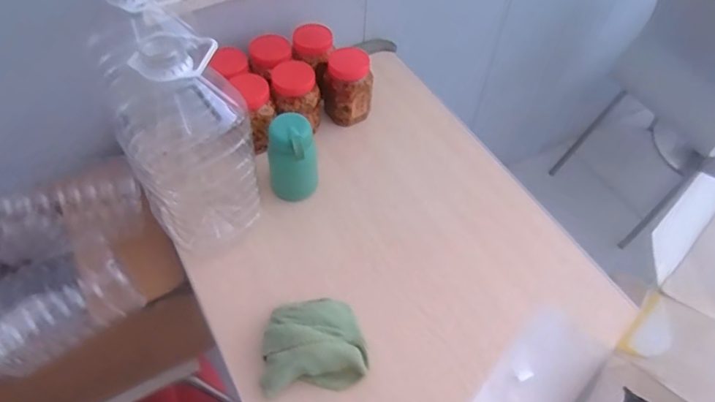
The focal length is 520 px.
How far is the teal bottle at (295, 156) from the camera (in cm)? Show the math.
Opposite edges: (288, 112), (296, 201)
Physical size ≈ 14.1 cm
Size in the image = √((296 - 288)² + (201 - 112)²) = 89 px
Depth = focal length · physical size / size in the image = 520 · 14.1 / 89 = 82.4 cm
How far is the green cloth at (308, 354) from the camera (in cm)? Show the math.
Opposite edges: (261, 352), (367, 352)
Physical size ≈ 14.0 cm
Size in the image = 367 - 261 = 106 px
Depth = focal length · physical size / size in the image = 520 · 14.0 / 106 = 68.7 cm
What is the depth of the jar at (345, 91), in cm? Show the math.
Opposite edges: (349, 47), (346, 126)
Physical size ≈ 14.5 cm
Size in the image = √((349 - 346)² + (126 - 47)²) = 79 px
Depth = focal length · physical size / size in the image = 520 · 14.5 / 79 = 95.4 cm
